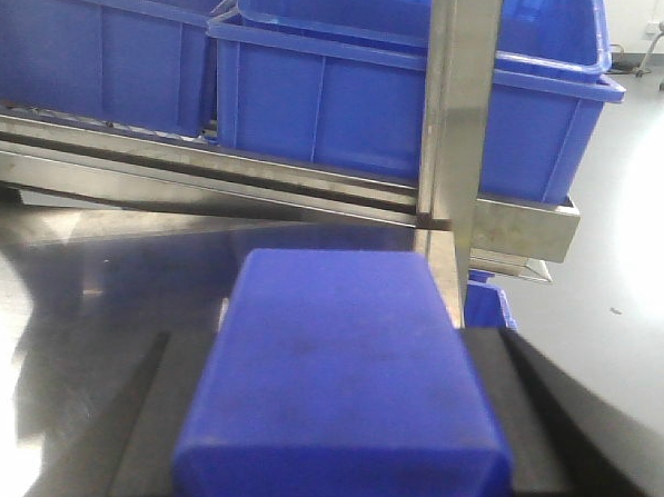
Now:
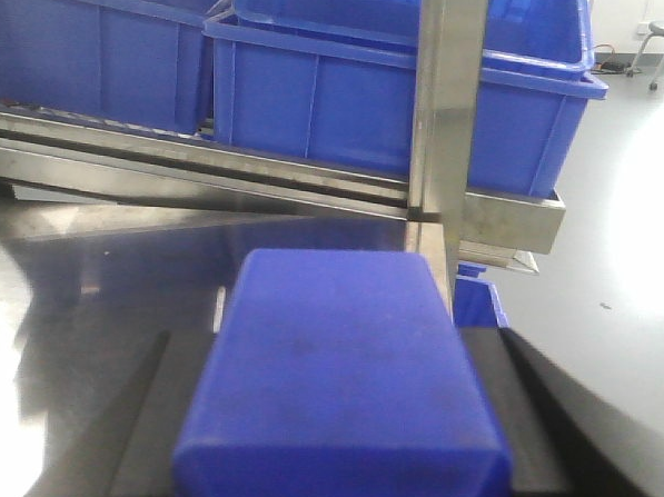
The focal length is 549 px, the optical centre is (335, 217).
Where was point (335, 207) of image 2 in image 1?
[342, 213]
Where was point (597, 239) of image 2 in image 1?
[607, 242]
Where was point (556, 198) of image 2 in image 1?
[570, 204]
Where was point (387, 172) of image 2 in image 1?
[396, 177]
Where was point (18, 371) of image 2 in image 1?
[16, 388]
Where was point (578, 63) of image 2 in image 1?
[595, 65]
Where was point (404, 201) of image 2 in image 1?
[413, 208]
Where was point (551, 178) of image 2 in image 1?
[565, 184]
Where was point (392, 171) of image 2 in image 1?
[400, 176]
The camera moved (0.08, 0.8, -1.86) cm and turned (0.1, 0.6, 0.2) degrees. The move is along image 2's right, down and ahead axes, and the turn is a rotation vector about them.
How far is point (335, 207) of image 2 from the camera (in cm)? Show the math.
Same point in image 1: (342, 213)
Lens distortion: small
With the camera's turn undone = (342, 213) rotated by (-0.1, -0.6, -0.2) degrees = (336, 214)
Shift in y = 214 - 207 = 7 px, too small to triangulate
Depth by eye ~ 64.9 cm
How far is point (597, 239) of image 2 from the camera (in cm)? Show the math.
Same point in image 1: (607, 242)
Lens distortion: small
With the camera's turn undone = (607, 242) rotated by (-0.1, -0.6, -0.2) degrees = (600, 242)
Shift in x = 600 - 597 = 3 px, too small to triangulate
Depth by eye ~ 201.6 cm
